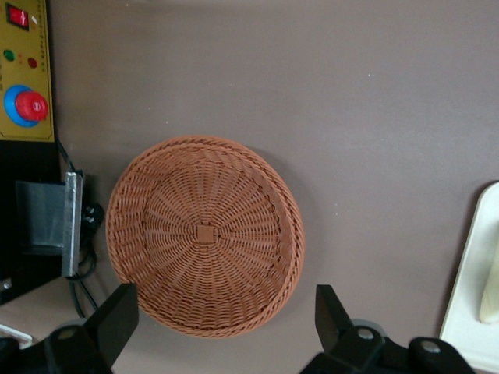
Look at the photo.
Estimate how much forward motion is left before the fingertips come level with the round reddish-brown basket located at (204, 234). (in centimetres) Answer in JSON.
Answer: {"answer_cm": 30.0}
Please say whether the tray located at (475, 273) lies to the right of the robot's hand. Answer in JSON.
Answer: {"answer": true}
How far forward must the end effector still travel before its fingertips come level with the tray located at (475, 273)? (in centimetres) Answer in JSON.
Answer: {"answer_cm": 23.5}
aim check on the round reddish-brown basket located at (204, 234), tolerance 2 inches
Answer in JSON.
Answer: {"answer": false}
